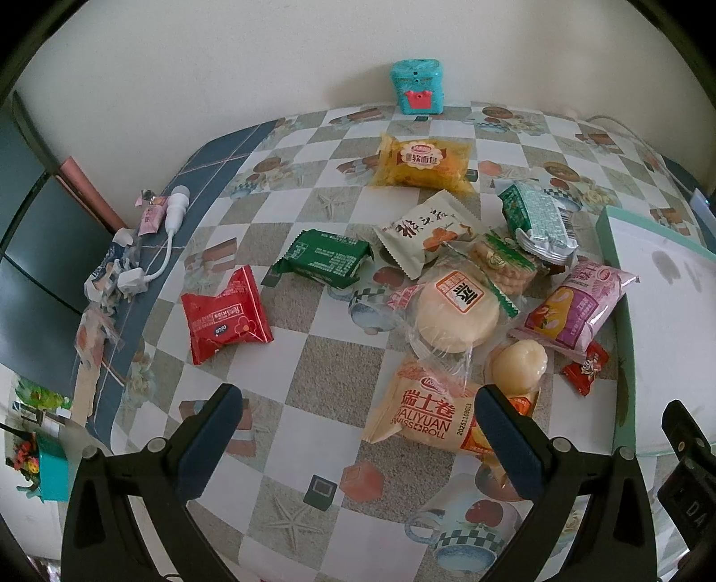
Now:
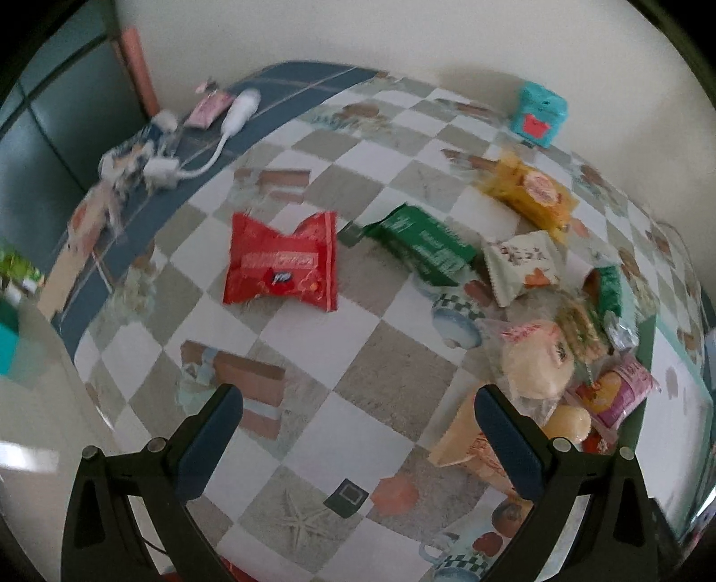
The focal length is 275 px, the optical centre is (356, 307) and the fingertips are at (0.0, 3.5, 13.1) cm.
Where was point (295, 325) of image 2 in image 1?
[247, 363]
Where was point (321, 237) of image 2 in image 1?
[242, 287]
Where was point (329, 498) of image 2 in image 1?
[306, 495]
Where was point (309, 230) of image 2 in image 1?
[232, 286]
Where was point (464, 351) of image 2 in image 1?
[387, 333]
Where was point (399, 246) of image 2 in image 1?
[302, 269]
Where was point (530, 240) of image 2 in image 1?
[426, 206]
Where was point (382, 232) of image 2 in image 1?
[288, 263]
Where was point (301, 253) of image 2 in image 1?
[229, 306]
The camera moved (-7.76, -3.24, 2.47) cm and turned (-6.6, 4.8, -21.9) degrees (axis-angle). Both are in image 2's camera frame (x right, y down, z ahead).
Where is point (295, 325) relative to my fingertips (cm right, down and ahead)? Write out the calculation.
In image 1: (247, 363)
Lens distortion: too large to triangulate
Depth: about 19.8 cm
Right of the camera = (x - centre x) * depth / focal length = (295 - 356) * 19.8 / 275 = -4.4 cm
Down from the camera = (y - centre y) * depth / focal length = (325 - 307) * 19.8 / 275 = 1.3 cm
Offset = (right, down, depth) - fingertips = (-4.4, 1.3, 19.8) - (0.0, 3.5, 13.1) = (-4.4, -2.2, 6.7) cm
Would closing now pinch that exact spot? no
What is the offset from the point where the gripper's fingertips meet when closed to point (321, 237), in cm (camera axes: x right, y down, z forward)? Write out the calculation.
In image 1: (242, 287)
Lens distortion: too large to triangulate
Depth: about 19.4 cm
Right of the camera: about -2.6 cm
Down from the camera: about -5.1 cm
Offset = (right, down, depth) - fingertips = (-2.6, -5.1, 19.4) - (0.0, 3.5, 13.1) = (-2.6, -8.6, 6.3) cm
Would closing now pinch that exact spot? no
